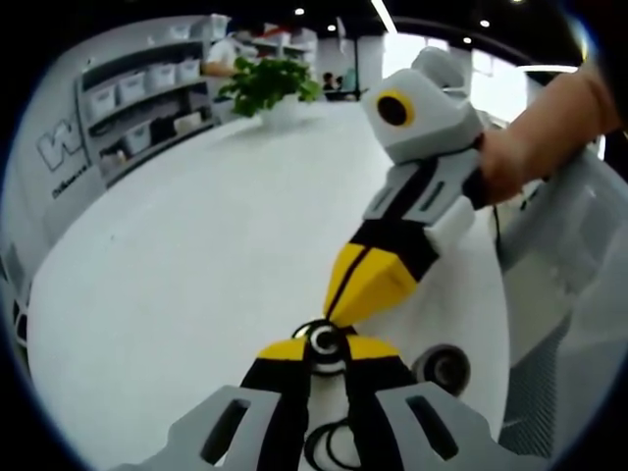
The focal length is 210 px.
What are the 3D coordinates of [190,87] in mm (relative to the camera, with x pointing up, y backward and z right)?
(1872, -1647, -1590)

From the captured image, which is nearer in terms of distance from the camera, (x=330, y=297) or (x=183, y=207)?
(x=330, y=297)

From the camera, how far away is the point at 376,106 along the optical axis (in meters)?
0.117

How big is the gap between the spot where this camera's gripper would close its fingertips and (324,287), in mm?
61

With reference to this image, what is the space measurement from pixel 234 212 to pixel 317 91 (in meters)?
0.606

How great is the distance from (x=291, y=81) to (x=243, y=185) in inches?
18.28

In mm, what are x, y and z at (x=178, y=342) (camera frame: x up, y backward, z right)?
(-87, -131, -122)

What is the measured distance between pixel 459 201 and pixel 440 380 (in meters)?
0.105

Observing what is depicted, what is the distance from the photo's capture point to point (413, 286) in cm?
10.0

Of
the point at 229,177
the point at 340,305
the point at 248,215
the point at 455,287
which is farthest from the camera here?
the point at 229,177

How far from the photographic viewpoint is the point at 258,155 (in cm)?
44.6

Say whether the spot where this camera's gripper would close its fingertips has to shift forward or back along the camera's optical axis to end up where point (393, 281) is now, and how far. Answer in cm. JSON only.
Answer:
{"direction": "back", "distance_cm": 1.8}

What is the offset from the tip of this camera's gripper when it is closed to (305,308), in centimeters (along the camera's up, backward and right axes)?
(0.5, -4.4, -1.6)

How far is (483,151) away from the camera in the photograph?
104 millimetres

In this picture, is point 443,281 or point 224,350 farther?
point 443,281

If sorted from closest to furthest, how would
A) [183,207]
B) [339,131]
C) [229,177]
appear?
[183,207]
[229,177]
[339,131]

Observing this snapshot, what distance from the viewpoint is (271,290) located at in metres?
0.173

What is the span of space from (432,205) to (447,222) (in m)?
0.014

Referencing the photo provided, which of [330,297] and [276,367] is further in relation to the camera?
[330,297]

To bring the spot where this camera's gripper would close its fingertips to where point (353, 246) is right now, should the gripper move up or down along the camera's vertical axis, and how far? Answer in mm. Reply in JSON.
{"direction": "up", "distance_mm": 55}

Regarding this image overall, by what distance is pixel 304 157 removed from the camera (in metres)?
0.404

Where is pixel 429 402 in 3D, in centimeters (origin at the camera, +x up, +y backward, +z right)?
(-5.2, -4.5, 3.5)

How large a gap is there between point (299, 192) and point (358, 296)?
0.732ft

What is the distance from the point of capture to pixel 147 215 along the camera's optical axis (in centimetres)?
29.3

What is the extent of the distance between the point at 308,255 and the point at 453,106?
0.175 metres

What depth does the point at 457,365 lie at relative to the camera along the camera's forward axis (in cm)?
9.5

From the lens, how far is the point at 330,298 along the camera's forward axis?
0.374 feet
